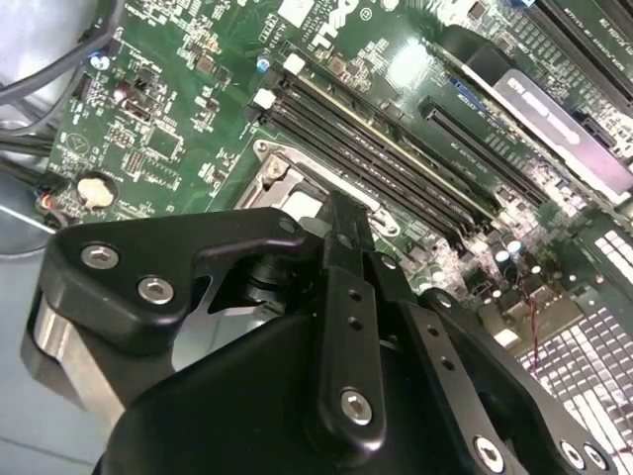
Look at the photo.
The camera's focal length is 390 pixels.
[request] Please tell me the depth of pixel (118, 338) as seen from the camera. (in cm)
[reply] Approx. 6.7 cm
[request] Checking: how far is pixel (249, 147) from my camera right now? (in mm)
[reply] Approx. 218 mm
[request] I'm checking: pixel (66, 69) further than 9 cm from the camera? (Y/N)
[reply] Y
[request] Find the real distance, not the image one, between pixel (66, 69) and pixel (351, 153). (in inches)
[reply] Approx. 5.4 in
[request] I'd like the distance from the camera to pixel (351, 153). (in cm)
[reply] Approx. 21.4 cm
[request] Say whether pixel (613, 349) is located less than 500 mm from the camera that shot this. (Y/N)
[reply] Y
